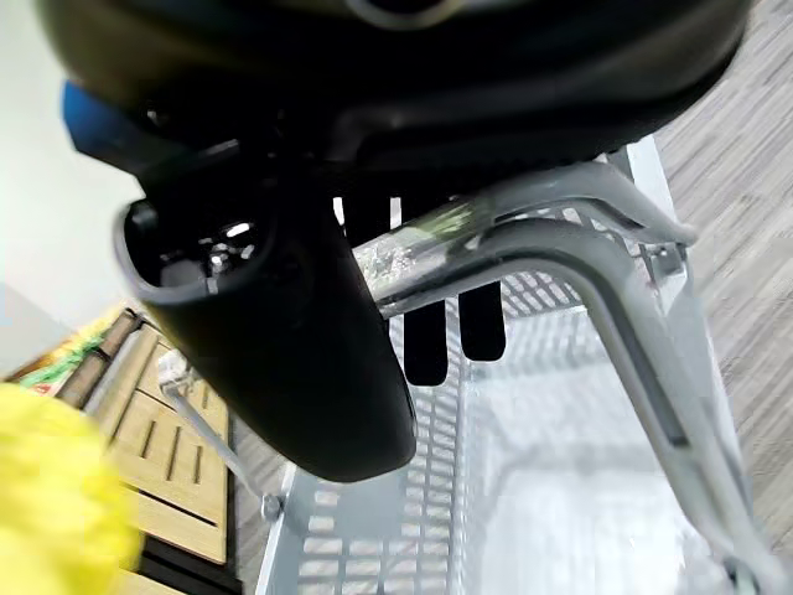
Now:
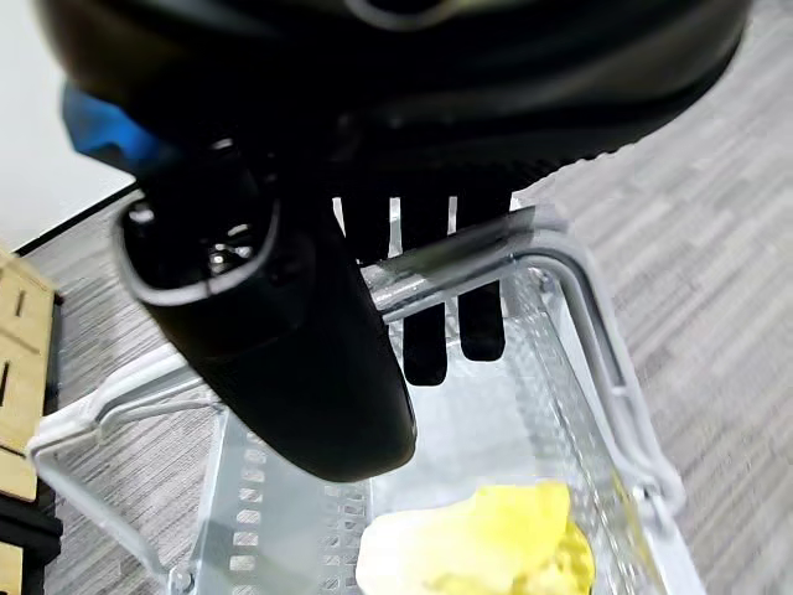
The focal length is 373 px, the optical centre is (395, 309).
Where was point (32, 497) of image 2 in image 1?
[223, 560]
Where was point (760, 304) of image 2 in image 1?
out of view
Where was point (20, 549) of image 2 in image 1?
out of view
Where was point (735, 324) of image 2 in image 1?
out of view
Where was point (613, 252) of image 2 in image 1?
[743, 272]
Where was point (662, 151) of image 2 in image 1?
[782, 146]
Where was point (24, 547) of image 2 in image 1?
out of view
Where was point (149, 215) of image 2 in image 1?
on the gripper
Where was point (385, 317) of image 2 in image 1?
on the gripper
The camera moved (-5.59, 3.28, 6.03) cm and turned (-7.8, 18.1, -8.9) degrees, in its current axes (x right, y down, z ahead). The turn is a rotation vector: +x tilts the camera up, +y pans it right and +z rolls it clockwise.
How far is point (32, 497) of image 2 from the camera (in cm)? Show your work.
Match in image 1: (223, 560)
Lens distortion: small
With the camera's turn undone = (223, 560) rotated by (7.8, -18.1, 8.9) degrees = (31, 499)
Parallax in y = 499 − 497 = 2 px, too small to triangulate
Depth ≈ 83.1 cm
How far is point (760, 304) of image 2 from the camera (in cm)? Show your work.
Match in image 1: out of view, so can't triangulate
Depth ≈ 67.6 cm
